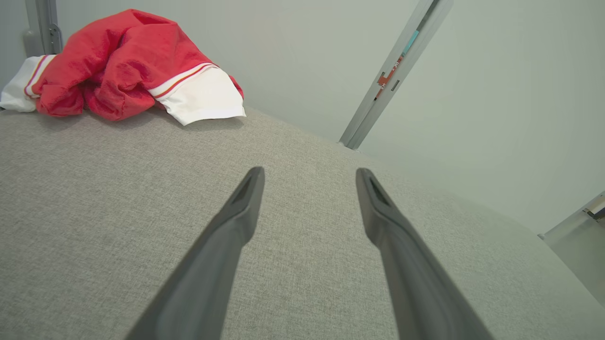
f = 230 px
* **the garment seen at x=123, y=66–pixel x=269, y=278 distance:** 0.279 m
* **pixel x=153, y=158/pixel x=207, y=138 closer to camera:** Pixel x=153, y=158
* **sensor-to-pixel x=80, y=326 distance:** 0.137 m
* **depth of the garment seen at x=123, y=66:** 0.253 m
